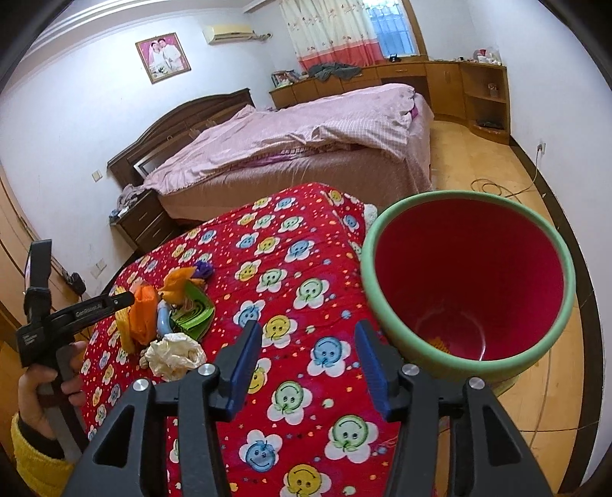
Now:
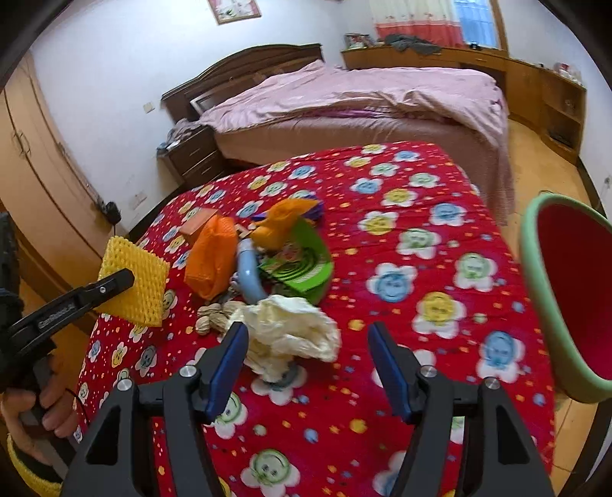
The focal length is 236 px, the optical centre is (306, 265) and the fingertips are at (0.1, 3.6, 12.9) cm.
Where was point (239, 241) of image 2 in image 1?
[158, 302]
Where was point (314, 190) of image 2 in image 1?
[212, 252]
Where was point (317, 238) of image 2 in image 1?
[199, 292]
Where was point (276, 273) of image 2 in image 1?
[178, 320]
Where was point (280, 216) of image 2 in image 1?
[172, 282]
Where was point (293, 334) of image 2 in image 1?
[176, 354]
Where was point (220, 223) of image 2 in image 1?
[144, 291]
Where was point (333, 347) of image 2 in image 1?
[201, 360]
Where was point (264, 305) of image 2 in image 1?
[164, 340]
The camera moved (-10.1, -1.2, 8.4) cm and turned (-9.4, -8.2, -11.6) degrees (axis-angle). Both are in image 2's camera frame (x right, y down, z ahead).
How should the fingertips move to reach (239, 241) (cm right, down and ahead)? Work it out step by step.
In image 1: (158, 302)
Lens distortion: too large to triangulate
Estimated depth ≈ 22.6 cm
Right of the camera ≈ -6.7 cm
Down from the camera ≈ -2.4 cm
Offset = (right, down, depth) - fingertips = (-6.7, -2.4, 22.6) - (0.1, 3.6, 12.9) = (-6.8, -6.0, 9.7) cm
Would closing now pinch that exact spot? no
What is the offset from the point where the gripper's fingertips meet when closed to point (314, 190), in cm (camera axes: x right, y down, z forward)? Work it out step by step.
In image 1: (212, 252)
Lens distortion: too large to triangulate
Estimated depth ≈ 29.8 cm
Right of the camera ≈ 1.1 cm
Down from the camera ≈ -9.8 cm
Offset = (right, down, depth) - fingertips = (1.1, -9.8, 29.8) - (0.1, 3.6, 12.9) = (1.0, -13.4, 16.9) cm
Would closing now pinch that exact spot? no
